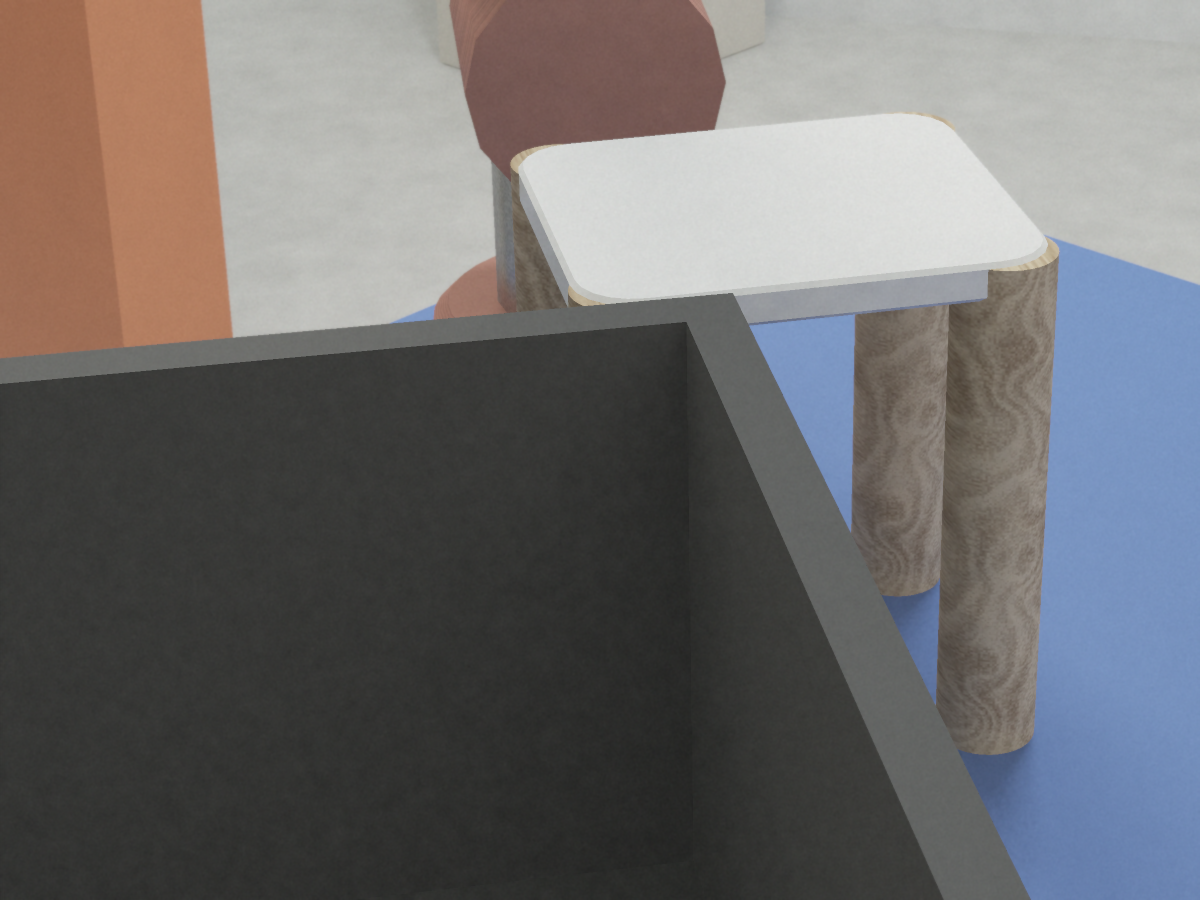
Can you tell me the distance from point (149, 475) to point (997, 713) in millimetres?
192

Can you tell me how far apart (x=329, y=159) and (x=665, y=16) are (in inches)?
93.57

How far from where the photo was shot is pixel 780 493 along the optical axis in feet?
1.46

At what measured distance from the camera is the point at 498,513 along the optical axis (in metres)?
0.52

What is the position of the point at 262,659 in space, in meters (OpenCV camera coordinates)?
(-0.062, 0.039, 0.522)

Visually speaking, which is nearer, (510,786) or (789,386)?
(510,786)

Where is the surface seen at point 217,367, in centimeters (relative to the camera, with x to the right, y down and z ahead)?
(-6.7, -1.4, 49.4)

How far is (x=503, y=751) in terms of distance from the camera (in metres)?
0.54

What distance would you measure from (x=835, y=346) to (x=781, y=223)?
21.1 centimetres

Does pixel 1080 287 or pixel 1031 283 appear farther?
pixel 1080 287

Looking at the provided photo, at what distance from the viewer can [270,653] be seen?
52.2 cm

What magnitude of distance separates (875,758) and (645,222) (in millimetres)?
206

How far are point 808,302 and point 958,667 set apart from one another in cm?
9.4

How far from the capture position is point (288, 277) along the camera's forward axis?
2.73 metres

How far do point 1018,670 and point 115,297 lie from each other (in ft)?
4.97

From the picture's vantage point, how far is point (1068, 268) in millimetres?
815

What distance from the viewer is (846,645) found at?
0.41 metres

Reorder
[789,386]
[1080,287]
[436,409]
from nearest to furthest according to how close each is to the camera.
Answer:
1. [436,409]
2. [789,386]
3. [1080,287]

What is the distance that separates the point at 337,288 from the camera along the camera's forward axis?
270.5 centimetres

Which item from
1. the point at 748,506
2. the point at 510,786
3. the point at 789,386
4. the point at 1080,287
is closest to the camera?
the point at 748,506

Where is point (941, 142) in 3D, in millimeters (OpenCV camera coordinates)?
(73, -65, 601)

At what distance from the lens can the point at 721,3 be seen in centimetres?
321.4
